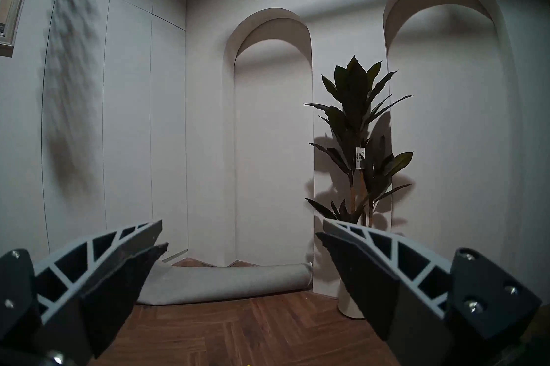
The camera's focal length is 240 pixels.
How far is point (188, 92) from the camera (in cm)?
226.1
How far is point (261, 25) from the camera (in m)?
2.065
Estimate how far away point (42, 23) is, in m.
1.178
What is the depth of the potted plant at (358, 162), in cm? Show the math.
True size ≈ 85.6 cm
Edge pixels: (358, 62), (359, 219)
Apparent size = √((359 - 358)² + (219 - 62)²) = 157 px
Depth = focal length × true size / apparent size = 240 × 85.6 / 157 = 130.9 cm
